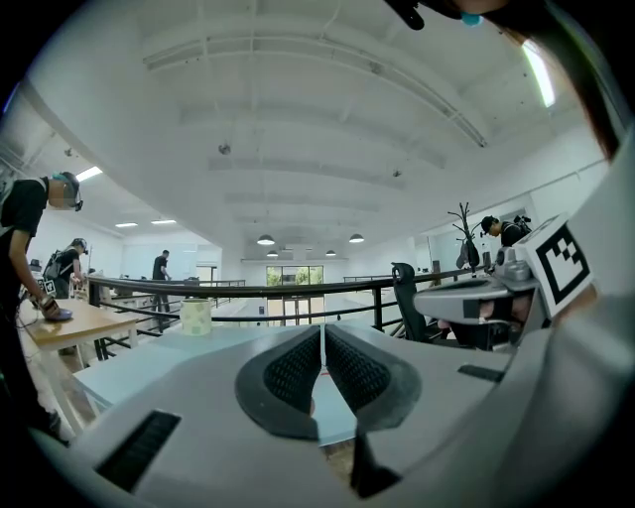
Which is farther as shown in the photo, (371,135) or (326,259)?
(326,259)

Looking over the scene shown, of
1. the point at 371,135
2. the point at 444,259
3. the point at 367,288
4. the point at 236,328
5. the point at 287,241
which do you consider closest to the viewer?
the point at 236,328

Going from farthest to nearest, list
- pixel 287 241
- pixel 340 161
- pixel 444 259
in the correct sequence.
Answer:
pixel 287 241, pixel 444 259, pixel 340 161

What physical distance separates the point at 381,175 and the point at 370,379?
428.3 cm

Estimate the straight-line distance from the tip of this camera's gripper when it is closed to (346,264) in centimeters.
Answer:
657.9

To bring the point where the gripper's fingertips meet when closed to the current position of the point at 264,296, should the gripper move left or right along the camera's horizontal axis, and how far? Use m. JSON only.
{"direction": "left", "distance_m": 0.398}

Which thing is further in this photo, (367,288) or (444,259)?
(444,259)

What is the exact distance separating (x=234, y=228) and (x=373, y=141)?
5.189 meters

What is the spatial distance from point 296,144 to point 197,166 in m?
2.159

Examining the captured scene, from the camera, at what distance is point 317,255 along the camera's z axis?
6585 millimetres

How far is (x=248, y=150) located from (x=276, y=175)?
36.70 inches

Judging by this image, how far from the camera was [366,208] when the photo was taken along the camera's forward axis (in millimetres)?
4892

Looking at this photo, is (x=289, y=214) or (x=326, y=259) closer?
(x=289, y=214)

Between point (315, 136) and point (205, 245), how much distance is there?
4.846 metres

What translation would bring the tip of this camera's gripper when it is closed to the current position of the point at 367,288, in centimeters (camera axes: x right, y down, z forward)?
(39.5, 25.7, 109.1)

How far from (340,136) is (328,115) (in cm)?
50.5

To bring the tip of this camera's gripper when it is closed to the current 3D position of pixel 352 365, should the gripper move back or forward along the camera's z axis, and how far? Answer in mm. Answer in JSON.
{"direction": "back", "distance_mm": 37}

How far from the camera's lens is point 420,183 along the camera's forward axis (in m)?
3.563

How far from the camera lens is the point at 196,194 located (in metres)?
2.698

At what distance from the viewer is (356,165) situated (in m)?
3.188

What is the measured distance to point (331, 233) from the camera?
6492 mm

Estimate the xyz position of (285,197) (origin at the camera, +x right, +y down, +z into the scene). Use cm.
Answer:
(-103.4, -162.1, 433.1)

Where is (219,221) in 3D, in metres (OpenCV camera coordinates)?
(-3.037, -0.903, 4.034)

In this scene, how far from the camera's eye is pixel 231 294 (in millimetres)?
938

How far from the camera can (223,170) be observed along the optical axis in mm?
2885

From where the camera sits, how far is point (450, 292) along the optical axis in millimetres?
125

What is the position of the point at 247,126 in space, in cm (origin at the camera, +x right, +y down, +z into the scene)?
(-126.2, -219.8, 202.6)
